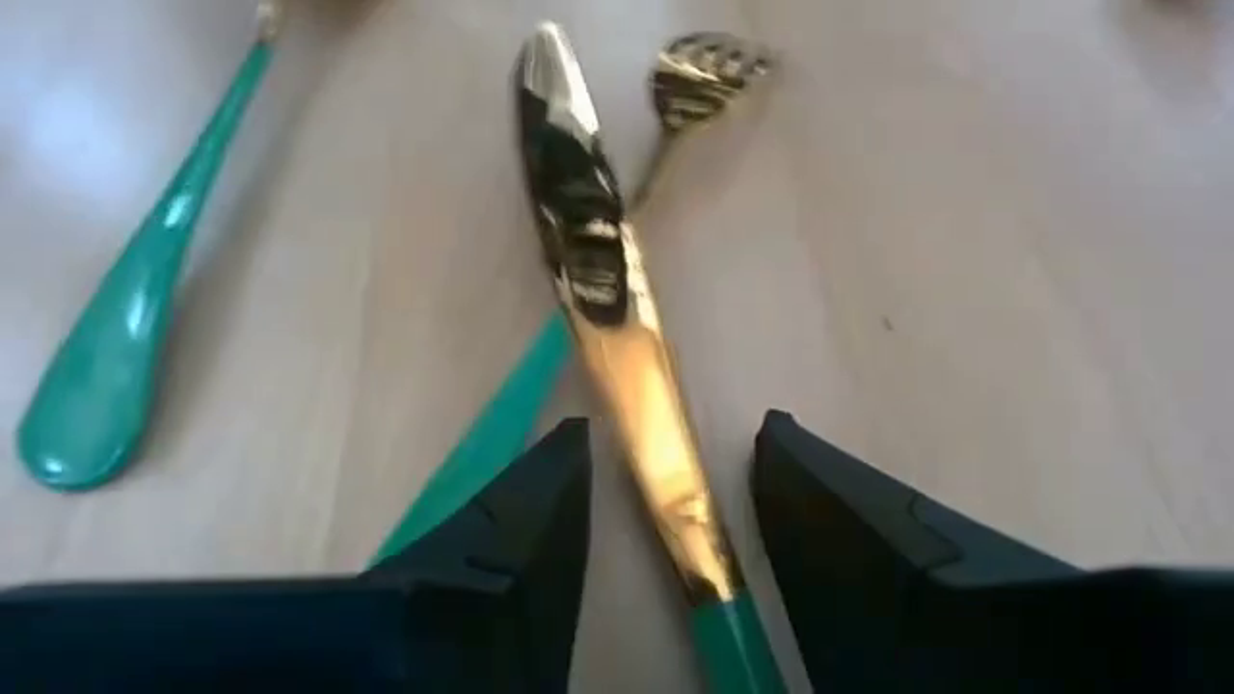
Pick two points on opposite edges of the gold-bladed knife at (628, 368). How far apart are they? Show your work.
Physical span ≈ 1.4 cm
Opposite edges: (592, 380), (669, 355)
Span in pixels = √((669 − 592)² + (380 − 355)²) = 81 px
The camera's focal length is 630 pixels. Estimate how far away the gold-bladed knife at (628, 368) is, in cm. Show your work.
Depth = focal length × physical span ÷ span in pixels = 630 × 1.4 ÷ 81 = 10.9 cm
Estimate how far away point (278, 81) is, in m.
0.160
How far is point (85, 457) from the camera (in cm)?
11.4
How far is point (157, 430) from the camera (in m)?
0.122
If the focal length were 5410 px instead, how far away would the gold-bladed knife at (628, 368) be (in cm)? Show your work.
Depth = focal length × physical span ÷ span in pixels = 5410 × 1.4 ÷ 81 = 93.5 cm
